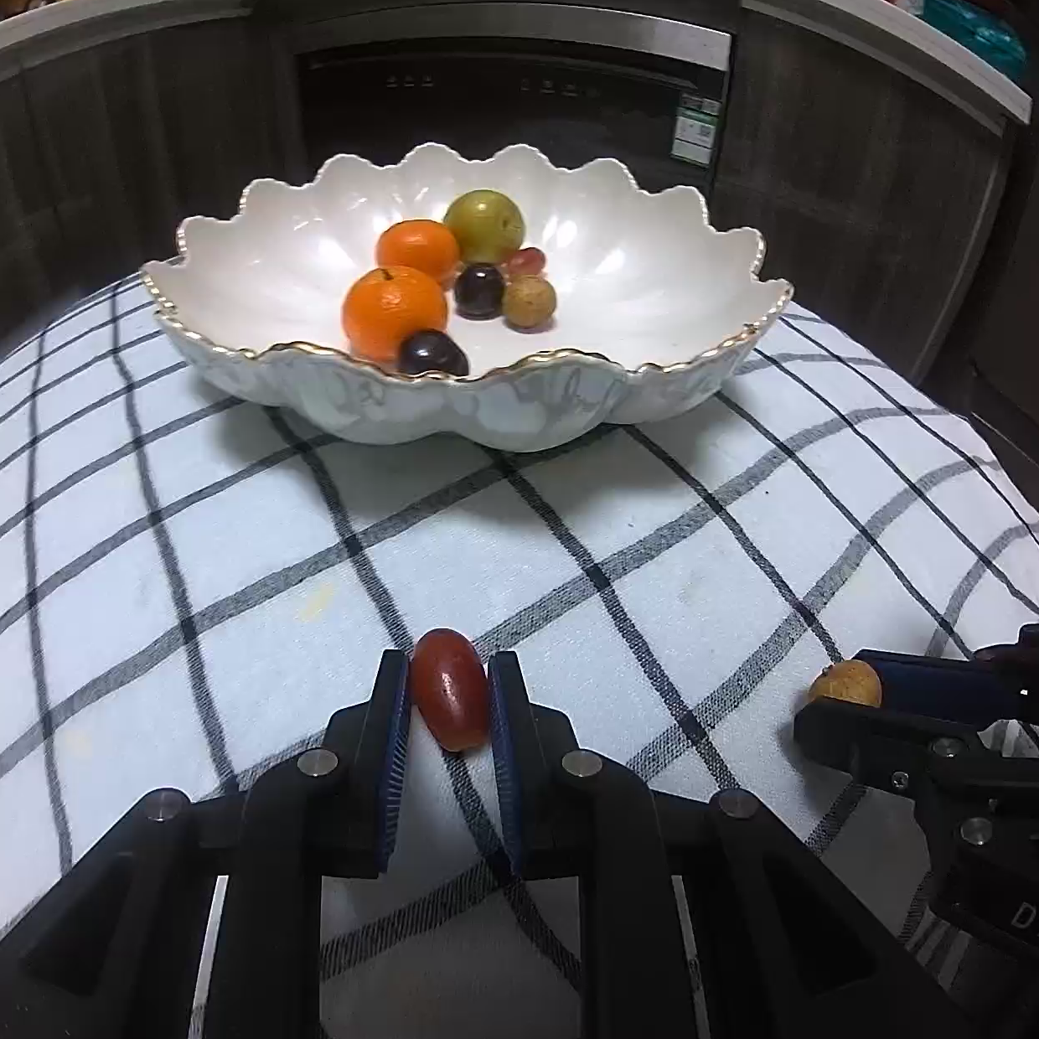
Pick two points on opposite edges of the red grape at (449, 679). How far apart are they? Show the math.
Real span ≈ 3.0 cm
Edge pixels: (446, 627), (454, 752)
Span in pixels = √((454 − 446)² + (752 − 627)²) = 125 px
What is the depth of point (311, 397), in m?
0.132
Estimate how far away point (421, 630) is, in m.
0.146
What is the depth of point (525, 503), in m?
0.174
